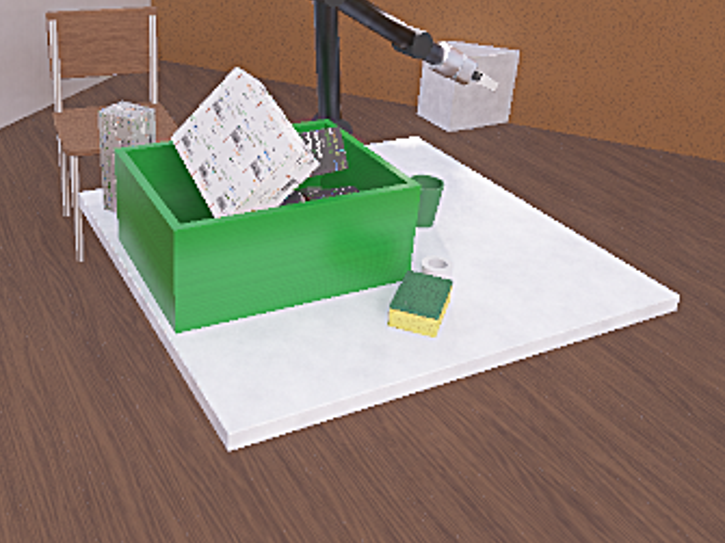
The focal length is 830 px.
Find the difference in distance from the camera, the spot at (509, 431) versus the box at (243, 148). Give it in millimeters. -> Around 1314 mm
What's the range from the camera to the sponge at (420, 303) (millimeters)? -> Around 1245 mm
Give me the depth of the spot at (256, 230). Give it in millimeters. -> Around 1166 mm
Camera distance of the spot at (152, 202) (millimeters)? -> Around 1162 mm
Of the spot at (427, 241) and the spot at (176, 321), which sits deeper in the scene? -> The spot at (427, 241)
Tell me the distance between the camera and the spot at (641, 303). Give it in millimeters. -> Around 1377 mm
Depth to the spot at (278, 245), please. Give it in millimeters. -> Around 1199 mm
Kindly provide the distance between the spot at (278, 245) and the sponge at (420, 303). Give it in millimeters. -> Around 227 mm
